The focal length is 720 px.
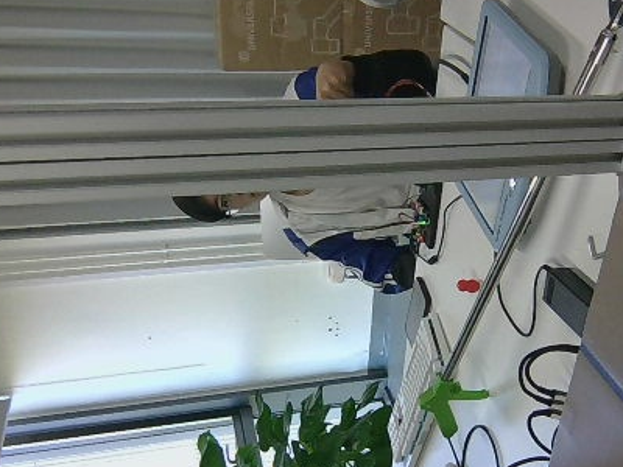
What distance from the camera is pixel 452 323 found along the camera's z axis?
1.259 meters

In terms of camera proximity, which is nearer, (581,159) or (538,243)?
(581,159)

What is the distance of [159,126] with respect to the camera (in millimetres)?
507

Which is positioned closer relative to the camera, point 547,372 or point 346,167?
point 346,167

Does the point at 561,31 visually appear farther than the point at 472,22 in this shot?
No

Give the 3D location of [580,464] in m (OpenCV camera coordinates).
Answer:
(0.285, 0.246, 0.737)

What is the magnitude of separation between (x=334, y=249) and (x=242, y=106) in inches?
50.87

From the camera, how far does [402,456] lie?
5.095 ft

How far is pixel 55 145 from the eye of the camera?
19.59 inches

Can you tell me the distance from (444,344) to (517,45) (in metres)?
0.587

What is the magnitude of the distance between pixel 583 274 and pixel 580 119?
33.0 centimetres

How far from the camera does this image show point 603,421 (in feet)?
2.261

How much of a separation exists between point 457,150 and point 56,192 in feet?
0.948

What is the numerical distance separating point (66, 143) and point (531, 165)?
34.6 centimetres

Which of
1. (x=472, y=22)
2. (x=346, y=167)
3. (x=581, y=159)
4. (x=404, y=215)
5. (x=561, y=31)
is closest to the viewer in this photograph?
(x=346, y=167)

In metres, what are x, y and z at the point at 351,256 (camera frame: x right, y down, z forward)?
(0.099, 0.057, 1.807)

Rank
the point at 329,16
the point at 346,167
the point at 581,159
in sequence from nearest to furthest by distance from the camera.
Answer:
the point at 346,167
the point at 581,159
the point at 329,16

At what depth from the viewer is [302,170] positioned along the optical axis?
1.774 ft

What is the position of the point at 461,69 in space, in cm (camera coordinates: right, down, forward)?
(24.2, -26.5, 116.8)

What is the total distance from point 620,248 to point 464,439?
702mm

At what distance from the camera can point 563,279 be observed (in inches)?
33.38

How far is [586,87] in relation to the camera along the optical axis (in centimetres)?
76.7

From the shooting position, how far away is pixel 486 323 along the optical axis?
1125 mm
